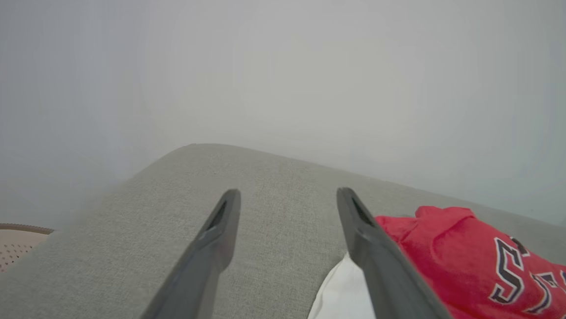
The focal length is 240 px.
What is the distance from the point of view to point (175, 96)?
600mm

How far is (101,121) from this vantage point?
64.5 cm

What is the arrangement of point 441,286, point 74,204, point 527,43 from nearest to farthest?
point 441,286
point 527,43
point 74,204

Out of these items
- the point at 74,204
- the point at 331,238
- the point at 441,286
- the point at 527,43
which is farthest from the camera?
the point at 74,204

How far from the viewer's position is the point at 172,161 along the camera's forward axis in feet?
1.42

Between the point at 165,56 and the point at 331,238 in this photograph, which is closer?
the point at 331,238

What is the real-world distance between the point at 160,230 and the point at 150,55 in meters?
0.46

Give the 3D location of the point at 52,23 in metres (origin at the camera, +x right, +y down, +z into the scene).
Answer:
(-0.511, -0.301, 0.517)

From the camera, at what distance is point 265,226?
12.12 inches

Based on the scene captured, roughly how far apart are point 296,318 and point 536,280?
21.4cm

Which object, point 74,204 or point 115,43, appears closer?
point 115,43

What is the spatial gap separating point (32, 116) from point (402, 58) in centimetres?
85.4

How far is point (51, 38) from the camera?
525mm

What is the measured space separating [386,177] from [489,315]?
0.48 m

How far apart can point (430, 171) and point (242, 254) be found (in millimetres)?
584

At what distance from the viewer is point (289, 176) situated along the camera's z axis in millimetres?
413

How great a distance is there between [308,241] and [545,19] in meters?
0.69

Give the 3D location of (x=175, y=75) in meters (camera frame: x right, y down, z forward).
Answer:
(-0.255, -0.200, 0.576)

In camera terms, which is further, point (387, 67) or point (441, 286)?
point (387, 67)

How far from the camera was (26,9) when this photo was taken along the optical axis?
1.539 ft

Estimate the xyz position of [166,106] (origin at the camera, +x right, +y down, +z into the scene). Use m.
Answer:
(-0.293, -0.134, 0.612)

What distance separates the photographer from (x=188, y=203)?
0.33 m

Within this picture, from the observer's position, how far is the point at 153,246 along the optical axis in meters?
0.27
